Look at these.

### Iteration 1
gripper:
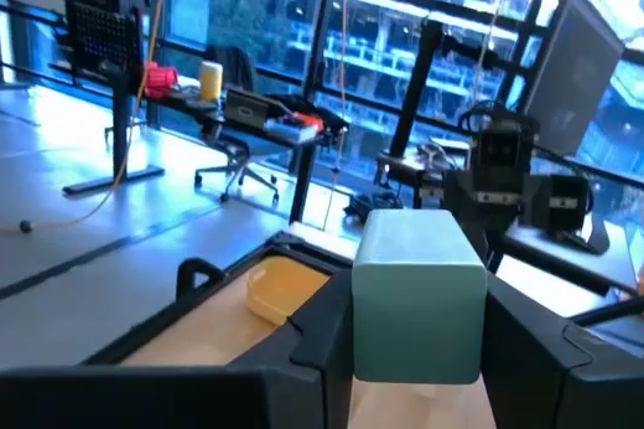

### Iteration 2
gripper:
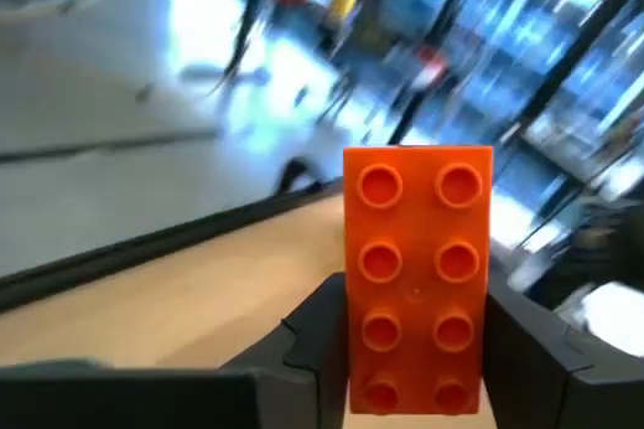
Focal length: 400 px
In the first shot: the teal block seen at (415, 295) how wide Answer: Best guess: 30mm.
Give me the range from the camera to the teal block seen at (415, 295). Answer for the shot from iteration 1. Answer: I'd estimate 89mm.
